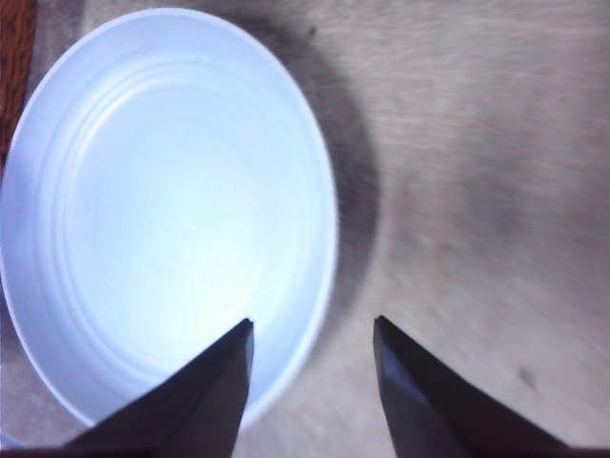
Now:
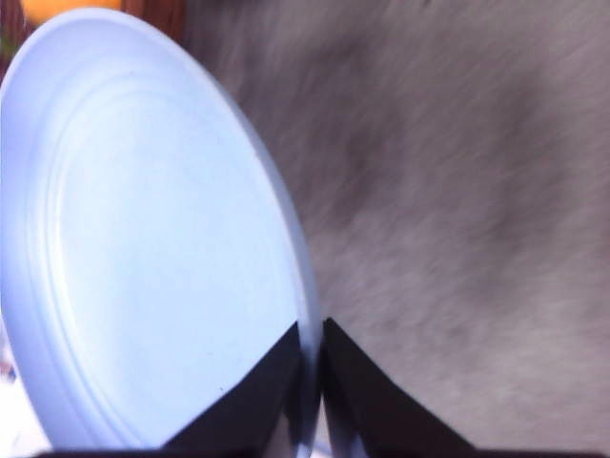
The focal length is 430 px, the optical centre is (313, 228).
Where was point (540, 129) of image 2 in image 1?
[419, 198]
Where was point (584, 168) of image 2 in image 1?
[463, 244]
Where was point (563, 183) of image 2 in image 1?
[442, 259]
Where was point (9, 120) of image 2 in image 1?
out of view
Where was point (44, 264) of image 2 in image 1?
out of view
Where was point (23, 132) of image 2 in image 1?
out of view
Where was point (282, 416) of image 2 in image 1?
on the gripper
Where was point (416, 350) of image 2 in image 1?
[293, 437]
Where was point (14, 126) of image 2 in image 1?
out of view
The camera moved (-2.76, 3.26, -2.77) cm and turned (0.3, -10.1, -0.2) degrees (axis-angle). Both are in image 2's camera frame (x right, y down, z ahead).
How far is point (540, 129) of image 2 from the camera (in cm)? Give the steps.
Same point in image 1: (419, 198)
Lens distortion: small
With the camera's turn undone = (419, 198) rotated by (-0.3, 10.1, 0.2) degrees = (504, 199)
Shift in y = 199 - 129 = 70 px
Pixels from centre = 199 - 228 = -29 px
Depth = (focal length * move down - pixels from centre * move ahead) / shift = (430 * 3.26 - (-29) * (-2.77)) / 70 = (1401.8 - 80.33) / 70 = 1321.47 / 70 = 18.9 cm
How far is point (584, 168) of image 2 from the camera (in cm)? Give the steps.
Same point in image 1: (463, 244)
Lens distortion: small
With the camera's turn undone = (463, 244) rotated by (-0.3, 10.1, 0.2) degrees = (555, 248)
Shift in y = 248 - 168 = 80 px
Pixels from centre = 248 - 228 = 20 px
Depth = (focal length * move down - pixels from centre * move ahead) / shift = (430 * 3.26 - 20 * (-2.77)) / 80 = (1401.8 - (-55.4)) / 80 = 1457.2 / 80 = 18.2 cm
